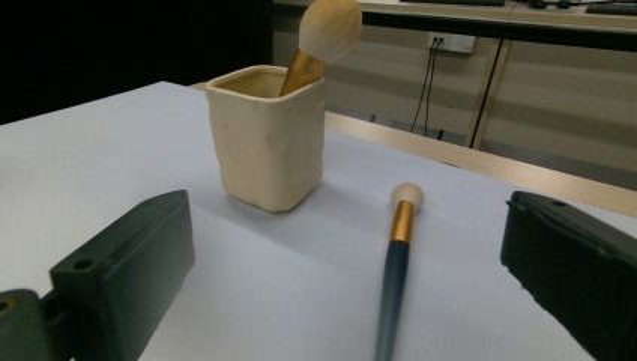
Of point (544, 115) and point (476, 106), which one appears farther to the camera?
point (476, 106)

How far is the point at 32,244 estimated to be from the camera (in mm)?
262

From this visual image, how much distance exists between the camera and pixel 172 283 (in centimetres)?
7.7

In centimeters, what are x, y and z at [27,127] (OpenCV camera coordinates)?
(-40.4, -7.3, 45.1)

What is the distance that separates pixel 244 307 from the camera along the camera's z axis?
21.5 cm

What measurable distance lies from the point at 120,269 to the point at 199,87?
66.7cm

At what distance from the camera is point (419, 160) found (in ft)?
1.249

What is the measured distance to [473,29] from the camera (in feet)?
3.050

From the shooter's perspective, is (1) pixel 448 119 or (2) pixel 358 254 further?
(1) pixel 448 119

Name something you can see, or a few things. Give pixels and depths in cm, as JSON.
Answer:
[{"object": "loose brush", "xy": [397, 260], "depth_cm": 23.2}]

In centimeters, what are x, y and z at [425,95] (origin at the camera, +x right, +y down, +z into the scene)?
(47.9, -37.2, 144.4)

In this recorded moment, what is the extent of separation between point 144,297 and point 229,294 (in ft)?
0.550

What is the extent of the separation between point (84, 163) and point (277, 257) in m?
0.274

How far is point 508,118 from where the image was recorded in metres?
1.322

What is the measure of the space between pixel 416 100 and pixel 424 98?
34mm

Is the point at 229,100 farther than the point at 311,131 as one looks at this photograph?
No

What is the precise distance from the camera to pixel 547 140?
1282 mm

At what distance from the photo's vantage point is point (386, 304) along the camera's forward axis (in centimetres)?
20.8
